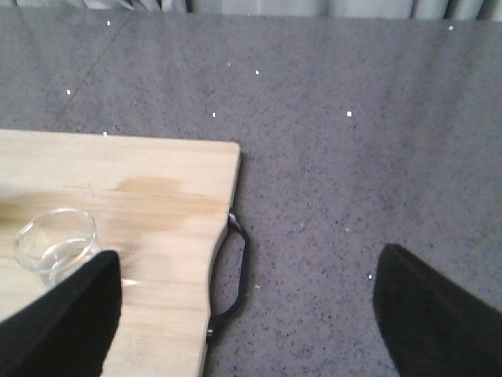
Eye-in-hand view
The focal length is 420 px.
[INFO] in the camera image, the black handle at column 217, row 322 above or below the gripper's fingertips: below
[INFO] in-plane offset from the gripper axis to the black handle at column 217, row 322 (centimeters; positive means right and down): [-2, 13]
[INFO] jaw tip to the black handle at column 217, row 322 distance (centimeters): 19
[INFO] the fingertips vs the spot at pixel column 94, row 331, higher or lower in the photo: higher
